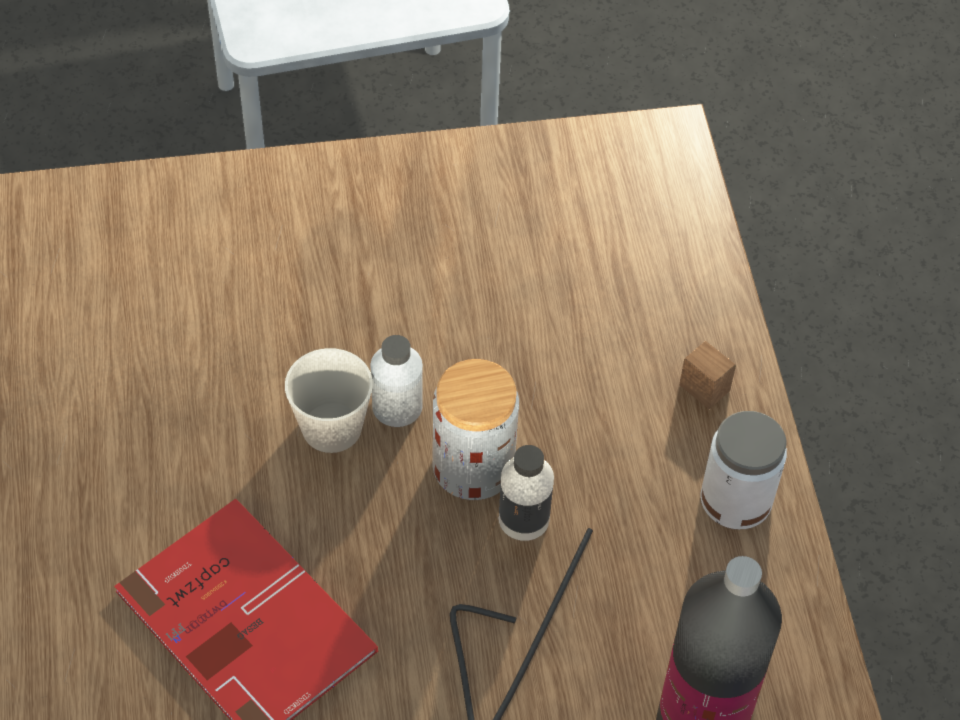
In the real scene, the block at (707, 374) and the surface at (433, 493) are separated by 32 cm, point to point.
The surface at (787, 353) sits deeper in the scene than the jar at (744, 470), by 122 cm.
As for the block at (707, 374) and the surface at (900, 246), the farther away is the surface at (900, 246).
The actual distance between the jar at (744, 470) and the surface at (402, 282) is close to 48 cm.
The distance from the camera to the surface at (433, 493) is 203 cm.
